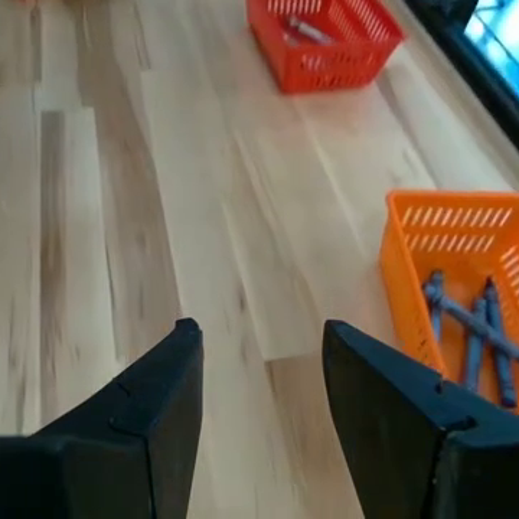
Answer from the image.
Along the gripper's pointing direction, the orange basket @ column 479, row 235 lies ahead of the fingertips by twenty-one centimetres.
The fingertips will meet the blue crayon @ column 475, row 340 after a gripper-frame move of fifteen centimetres to the right, ten centimetres down and sixteen centimetres forward.
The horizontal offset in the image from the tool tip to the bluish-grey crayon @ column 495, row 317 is seventeen centimetres to the right.
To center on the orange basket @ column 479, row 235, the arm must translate right.
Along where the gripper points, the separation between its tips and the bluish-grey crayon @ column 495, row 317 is eighteen centimetres.
